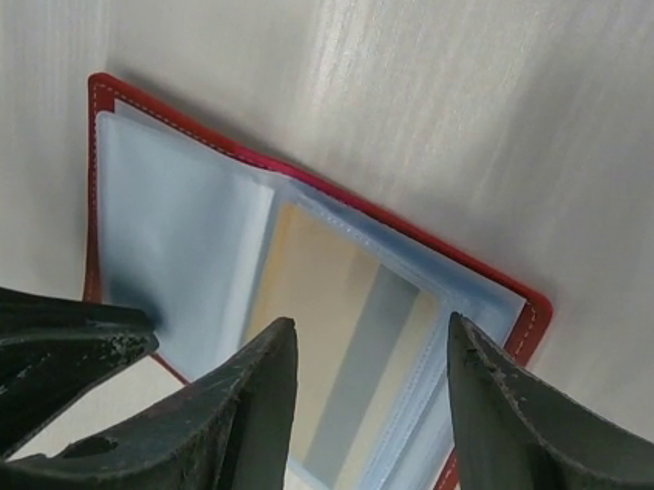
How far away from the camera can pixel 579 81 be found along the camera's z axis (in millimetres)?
131

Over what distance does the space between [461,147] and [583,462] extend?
10.0 cm

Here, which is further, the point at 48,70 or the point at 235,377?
the point at 48,70

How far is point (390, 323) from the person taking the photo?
0.549 ft

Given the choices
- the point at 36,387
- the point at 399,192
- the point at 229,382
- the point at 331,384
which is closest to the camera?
the point at 229,382

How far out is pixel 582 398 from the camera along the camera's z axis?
0.513 ft

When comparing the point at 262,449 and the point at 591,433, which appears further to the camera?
the point at 262,449

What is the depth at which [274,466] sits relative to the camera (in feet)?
0.377

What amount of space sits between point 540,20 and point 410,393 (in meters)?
0.104

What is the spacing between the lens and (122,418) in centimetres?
27.5

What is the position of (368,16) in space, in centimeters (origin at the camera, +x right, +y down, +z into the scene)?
(1.1, -5.8, 15.2)

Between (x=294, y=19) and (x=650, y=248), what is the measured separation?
0.108 metres

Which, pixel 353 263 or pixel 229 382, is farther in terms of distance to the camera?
pixel 353 263

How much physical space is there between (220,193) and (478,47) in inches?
3.49

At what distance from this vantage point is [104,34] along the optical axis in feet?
0.661

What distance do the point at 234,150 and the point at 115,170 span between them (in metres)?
0.054

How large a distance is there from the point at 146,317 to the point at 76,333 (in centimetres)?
2.7

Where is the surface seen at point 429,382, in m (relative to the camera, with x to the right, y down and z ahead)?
(0.029, 0.039, 0.168)

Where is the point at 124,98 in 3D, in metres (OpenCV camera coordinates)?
(-0.064, -0.047, 0.201)

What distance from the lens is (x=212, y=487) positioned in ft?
0.242

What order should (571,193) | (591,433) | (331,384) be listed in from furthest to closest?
(331,384) → (571,193) → (591,433)

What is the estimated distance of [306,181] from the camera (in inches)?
6.95

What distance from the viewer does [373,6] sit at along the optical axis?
151 millimetres
